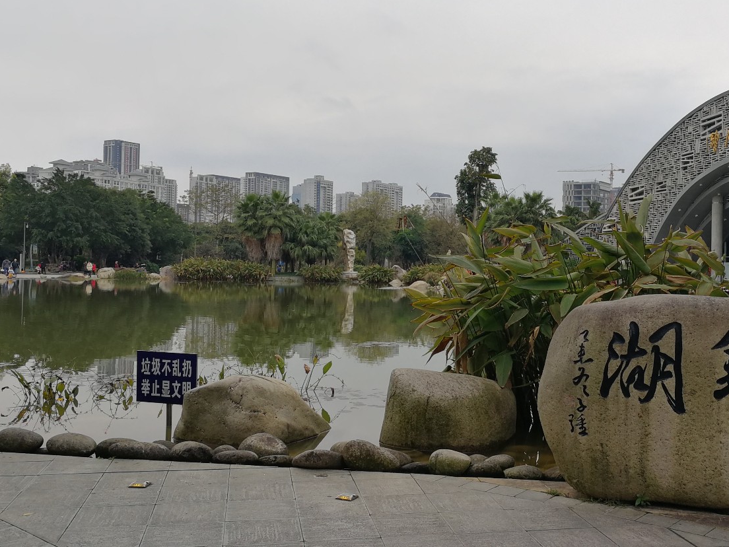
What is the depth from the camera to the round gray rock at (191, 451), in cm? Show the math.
Edges: (170, 450), (212, 452)
True size parallel to the image plane ≈ 28.9 cm
Apparent size = sqrt((212 - 170)^2 + (452 - 450)^2) = 42 px
Focal length ≈ 690 px
Distance from the camera = focal length * true size / apparent size = 690 * 28.9 / 42 = 474.8 cm
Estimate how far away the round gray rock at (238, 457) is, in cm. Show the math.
Edges: (212, 456), (258, 457)
True size parallel to the image plane ≈ 31.5 cm
Apparent size = sqrt((258 - 212)^2 + (457 - 456)^2) = 46 px
Distance from the camera = focal length * true size / apparent size = 690 * 31.5 / 46 = 472.5 cm
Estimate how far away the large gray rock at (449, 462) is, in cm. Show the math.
Edges: (428, 459), (470, 465)
True size parallel to the image plane ≈ 28.8 cm
Apparent size = sqrt((470 - 428)^2 + (465 - 459)^2) = 42 px
Distance from the camera = focal length * true size / apparent size = 690 * 28.8 / 42 = 473.1 cm
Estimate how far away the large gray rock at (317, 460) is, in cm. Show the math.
Edges: (291, 459), (342, 459)
True size parallel to the image plane ≈ 34.0 cm
Apparent size = 342 - 291 = 51 px
Distance from the camera = focal length * true size / apparent size = 690 * 34.0 / 51 = 460.0 cm
